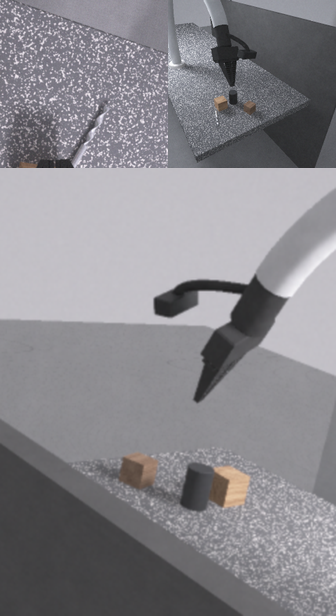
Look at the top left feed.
what depth is pixel [153, 122] at
I need it in cm. Answer: I'd say 28.9 centimeters.
Less than 12 centimeters between the lens and pixel [2, 88]? Yes or no? Answer: no
Looking at this photo, what's the depth of pixel [158, 10]? I need it in cm. Answer: The camera is 132.6 centimeters from pixel [158, 10].
Please determine whether pixel [98, 14] is closer to the camera than pixel [148, 47]. Yes or no? Answer: no
What's the camera depth reading for pixel [16, 67]? I need it in cm. Answer: Maybe 22.9 centimeters.
Can you tell how far pixel [45, 23] is from the camera? I need it in cm. Answer: I'd estimate 24.0 centimeters.
Judging from the image, how far is pixel [98, 14] from pixel [45, 23]? I need it in cm. Answer: About 100.1 centimeters apart.
